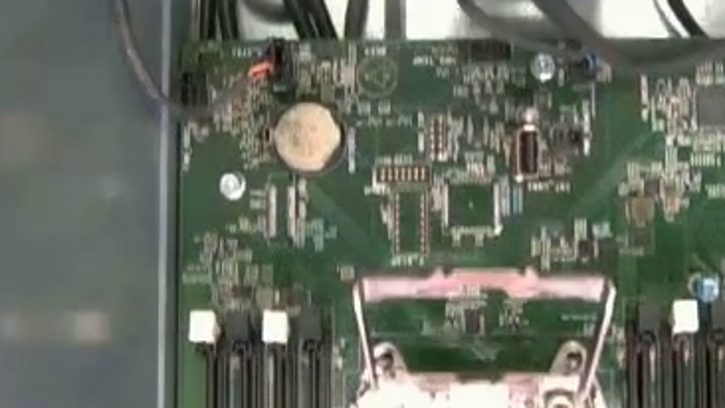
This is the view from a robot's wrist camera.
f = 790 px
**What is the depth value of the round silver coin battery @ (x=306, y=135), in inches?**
about 9.2 in

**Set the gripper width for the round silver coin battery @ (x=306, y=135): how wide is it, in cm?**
about 2.1 cm

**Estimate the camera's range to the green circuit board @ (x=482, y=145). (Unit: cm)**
about 23.8 cm

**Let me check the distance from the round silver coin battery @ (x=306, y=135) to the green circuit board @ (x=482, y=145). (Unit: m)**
about 0.053 m

